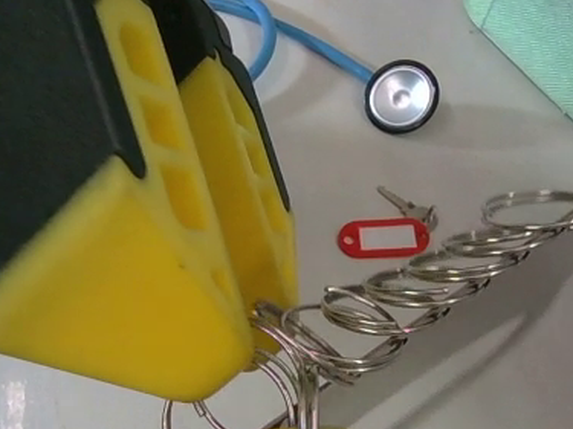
<question>How far off is the red tag seen at (381, 240) from the stethoscope seen at (402, 96)? In centimeters, please. No need to be exact. Return JSON.</question>
<answer>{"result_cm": 10}</answer>
<question>Estimate how far from the lens the spot at (483, 211) is. In centimeters, please. No need to be exact. Return JSON.</question>
<answer>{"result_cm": 33}</answer>
<question>What's the z-distance of the spot at (207, 38) from the camera? In centimeters, please. No need to be exact. Return JSON.</question>
<answer>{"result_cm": 13}</answer>
<question>Which is the far one, the spot at (420, 70) or the spot at (564, 329)? Return JSON.</question>
<answer>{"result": "spot at (420, 70)"}</answer>
<question>please estimate depth for the stethoscope seen at (402, 96)
In centimeters, please. No need to be exact. Return JSON.</question>
<answer>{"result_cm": 37}</answer>
<question>If you stretched a string from the spot at (197, 220) straight to the spot at (207, 38), how long would it be? In centimeters, please. No need to be exact. Return JSON.</question>
<answer>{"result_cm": 6}</answer>
